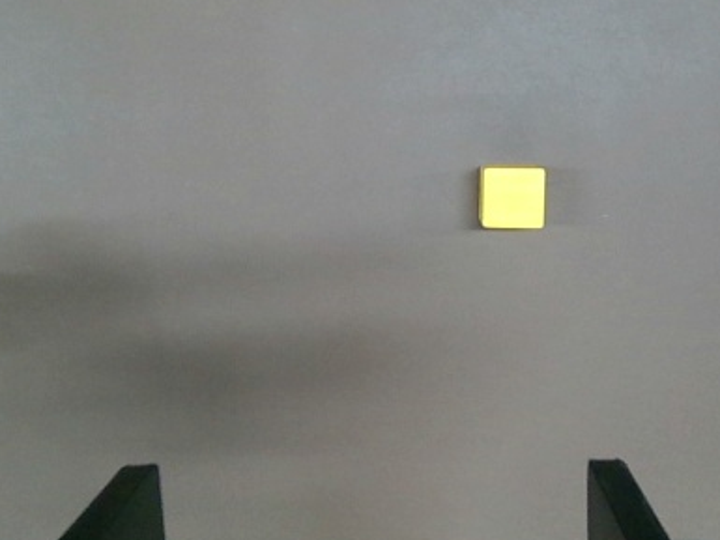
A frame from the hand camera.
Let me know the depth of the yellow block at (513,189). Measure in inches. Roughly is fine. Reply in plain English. 24 inches from the camera.
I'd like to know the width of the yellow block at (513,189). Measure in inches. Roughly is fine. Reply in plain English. Around 2 inches, I'd say.
